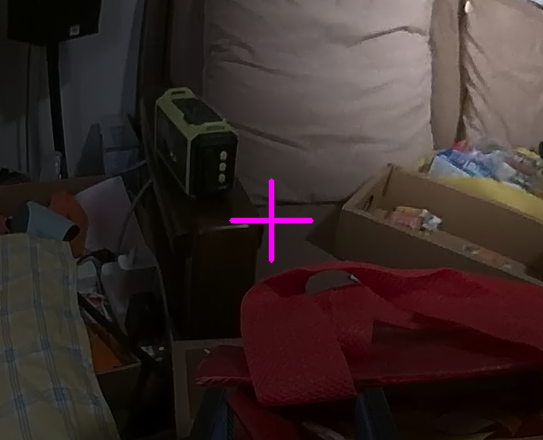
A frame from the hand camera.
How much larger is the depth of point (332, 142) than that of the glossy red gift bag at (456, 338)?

approximately 31.1 in

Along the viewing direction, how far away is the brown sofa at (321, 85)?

approximately 35.5 in

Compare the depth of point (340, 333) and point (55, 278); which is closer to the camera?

point (340, 333)

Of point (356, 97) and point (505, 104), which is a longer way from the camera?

point (505, 104)

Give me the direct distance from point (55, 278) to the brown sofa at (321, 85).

approximately 25.8 in

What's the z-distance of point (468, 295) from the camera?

approximately 5.2 in

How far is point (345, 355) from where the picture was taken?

approximately 5.0 in

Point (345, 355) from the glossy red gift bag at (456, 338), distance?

approximately 1.2 in

